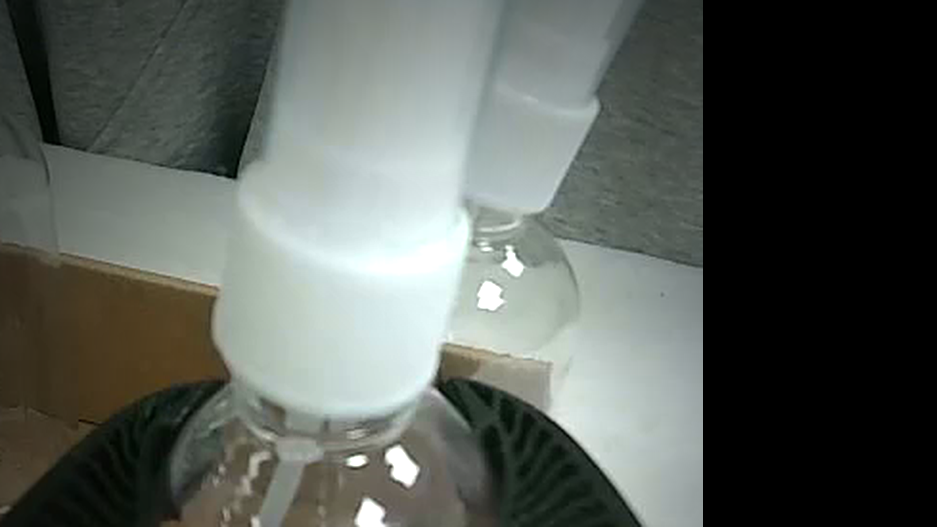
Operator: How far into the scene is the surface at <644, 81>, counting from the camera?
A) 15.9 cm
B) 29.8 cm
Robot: B
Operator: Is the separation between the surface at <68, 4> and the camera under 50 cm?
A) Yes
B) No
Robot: A
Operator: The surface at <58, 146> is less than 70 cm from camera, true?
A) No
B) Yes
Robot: B
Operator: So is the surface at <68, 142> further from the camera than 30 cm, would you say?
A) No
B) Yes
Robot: B
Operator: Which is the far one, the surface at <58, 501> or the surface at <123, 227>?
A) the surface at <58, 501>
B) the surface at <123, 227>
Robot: B
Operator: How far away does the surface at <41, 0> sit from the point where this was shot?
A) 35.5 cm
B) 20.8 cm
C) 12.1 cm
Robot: A
